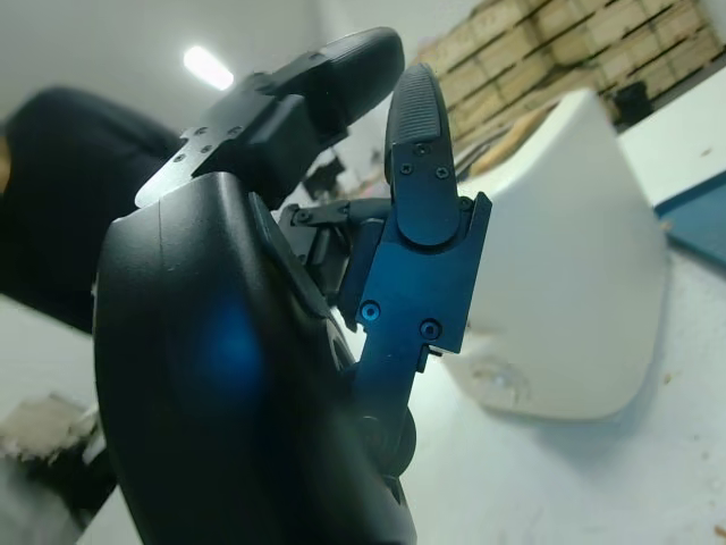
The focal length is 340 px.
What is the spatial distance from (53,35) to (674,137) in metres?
2.910

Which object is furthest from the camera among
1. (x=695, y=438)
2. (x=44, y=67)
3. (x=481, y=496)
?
(x=44, y=67)

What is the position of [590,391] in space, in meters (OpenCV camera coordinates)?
(0.137, 0.074, 0.194)

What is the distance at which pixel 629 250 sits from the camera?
226mm

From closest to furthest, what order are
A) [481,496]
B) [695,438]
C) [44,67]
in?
[695,438] < [481,496] < [44,67]

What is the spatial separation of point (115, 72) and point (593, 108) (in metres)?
2.958

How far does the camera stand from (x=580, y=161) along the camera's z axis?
0.688ft

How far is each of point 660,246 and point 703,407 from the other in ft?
0.447

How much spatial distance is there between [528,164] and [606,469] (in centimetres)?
17.8

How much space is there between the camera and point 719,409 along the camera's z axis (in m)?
0.174

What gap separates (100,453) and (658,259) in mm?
1819

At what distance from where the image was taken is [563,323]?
0.187 metres

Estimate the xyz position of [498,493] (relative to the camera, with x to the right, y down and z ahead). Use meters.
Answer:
(0.092, 0.146, 0.213)

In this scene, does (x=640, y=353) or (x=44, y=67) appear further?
(x=44, y=67)

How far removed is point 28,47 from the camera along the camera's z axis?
1876 mm

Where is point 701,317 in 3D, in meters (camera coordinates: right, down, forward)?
(0.236, 0.036, 0.223)

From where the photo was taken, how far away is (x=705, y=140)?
363 mm

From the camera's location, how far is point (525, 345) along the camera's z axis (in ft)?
0.651

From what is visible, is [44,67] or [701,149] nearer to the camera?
[701,149]

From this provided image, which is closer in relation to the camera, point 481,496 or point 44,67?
point 481,496

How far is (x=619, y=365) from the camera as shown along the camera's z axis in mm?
194

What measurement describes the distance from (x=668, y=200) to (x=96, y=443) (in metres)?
1.864

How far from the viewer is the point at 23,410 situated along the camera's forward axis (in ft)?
4.167
